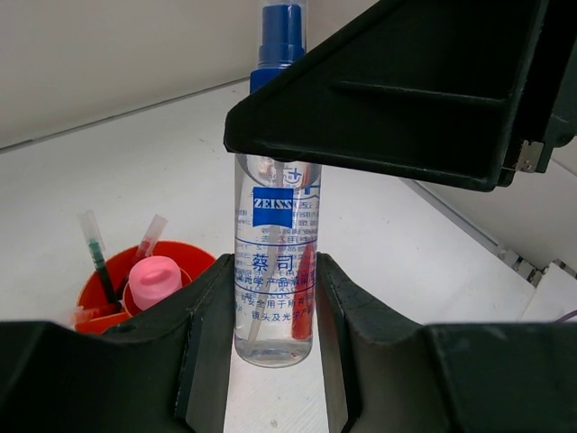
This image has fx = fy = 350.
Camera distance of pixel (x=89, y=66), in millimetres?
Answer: 548
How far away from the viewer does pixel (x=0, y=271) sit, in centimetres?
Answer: 41
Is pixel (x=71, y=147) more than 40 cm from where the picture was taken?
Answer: Yes
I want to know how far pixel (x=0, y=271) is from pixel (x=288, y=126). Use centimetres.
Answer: 47
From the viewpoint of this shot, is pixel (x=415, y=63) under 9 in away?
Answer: Yes
